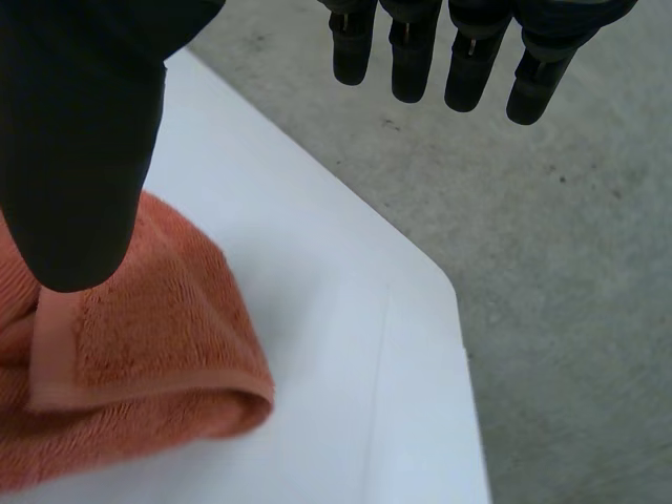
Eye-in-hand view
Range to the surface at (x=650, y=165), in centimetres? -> about 53.0 cm
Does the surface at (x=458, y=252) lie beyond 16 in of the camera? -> yes
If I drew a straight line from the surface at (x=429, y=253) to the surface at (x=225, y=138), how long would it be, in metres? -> about 0.354 m
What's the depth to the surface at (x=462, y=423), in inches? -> about 14.8 in
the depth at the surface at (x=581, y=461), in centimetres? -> about 77.8 cm
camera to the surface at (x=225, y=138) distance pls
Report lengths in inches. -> about 18.0 in
